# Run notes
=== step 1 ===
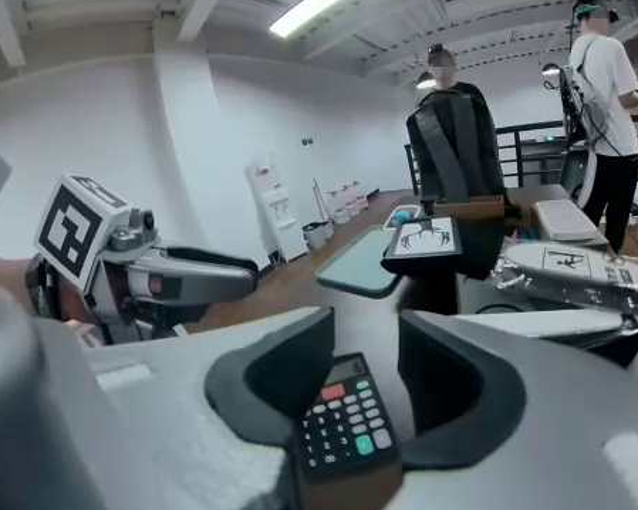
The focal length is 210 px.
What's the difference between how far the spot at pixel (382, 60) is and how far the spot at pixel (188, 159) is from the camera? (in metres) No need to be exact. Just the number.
1.2

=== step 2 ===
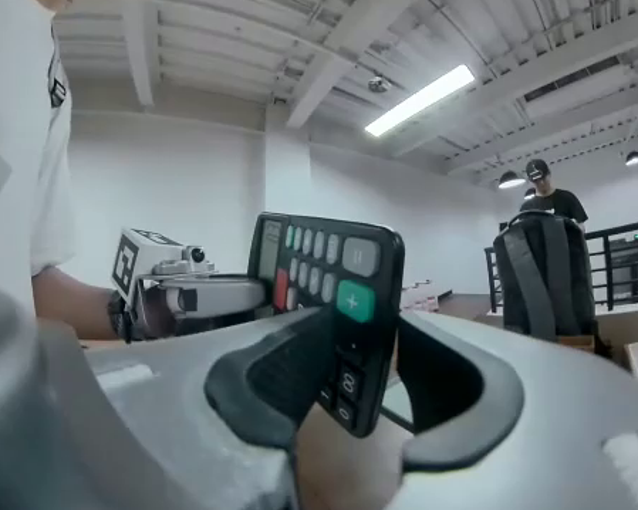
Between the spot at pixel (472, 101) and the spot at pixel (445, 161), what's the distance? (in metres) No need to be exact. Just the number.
2.2

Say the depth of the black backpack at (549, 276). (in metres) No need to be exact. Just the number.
0.4

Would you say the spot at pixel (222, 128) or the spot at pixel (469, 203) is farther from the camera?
spot at pixel (469, 203)

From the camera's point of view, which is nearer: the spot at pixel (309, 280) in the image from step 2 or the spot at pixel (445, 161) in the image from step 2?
spot at pixel (309, 280) in the image from step 2

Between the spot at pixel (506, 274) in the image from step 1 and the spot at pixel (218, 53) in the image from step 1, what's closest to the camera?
spot at pixel (506, 274) in the image from step 1

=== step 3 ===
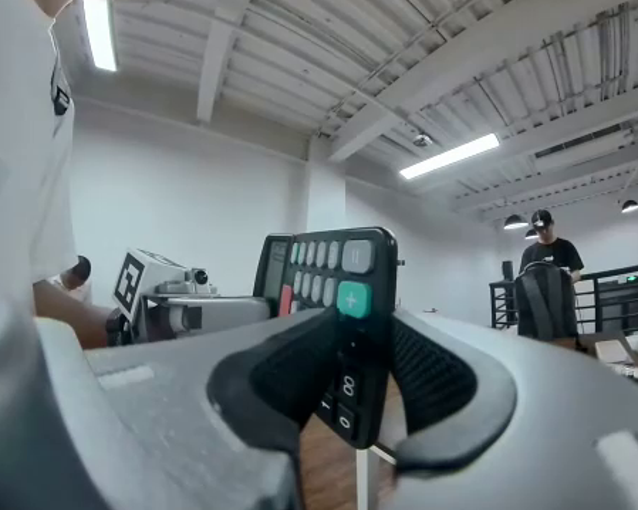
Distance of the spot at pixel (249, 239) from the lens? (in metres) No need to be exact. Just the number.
2.4

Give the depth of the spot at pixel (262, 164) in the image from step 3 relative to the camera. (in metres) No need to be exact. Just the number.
2.4

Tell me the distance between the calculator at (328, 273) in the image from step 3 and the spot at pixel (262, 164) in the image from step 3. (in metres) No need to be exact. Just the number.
2.6

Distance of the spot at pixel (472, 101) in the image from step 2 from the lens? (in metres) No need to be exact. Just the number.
1.7

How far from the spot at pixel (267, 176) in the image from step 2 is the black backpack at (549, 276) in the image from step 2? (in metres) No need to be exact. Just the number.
2.3

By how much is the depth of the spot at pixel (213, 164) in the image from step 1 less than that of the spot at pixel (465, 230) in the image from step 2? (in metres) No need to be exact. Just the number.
2.0

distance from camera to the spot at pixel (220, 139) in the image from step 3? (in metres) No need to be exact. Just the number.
2.2

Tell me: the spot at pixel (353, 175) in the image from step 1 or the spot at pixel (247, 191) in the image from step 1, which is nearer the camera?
spot at pixel (247, 191) in the image from step 1

